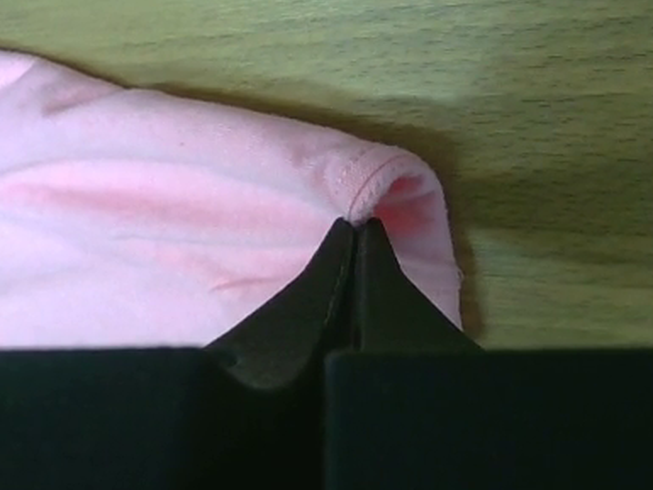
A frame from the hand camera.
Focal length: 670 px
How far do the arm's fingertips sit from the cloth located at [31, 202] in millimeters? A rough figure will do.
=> approx 111 mm
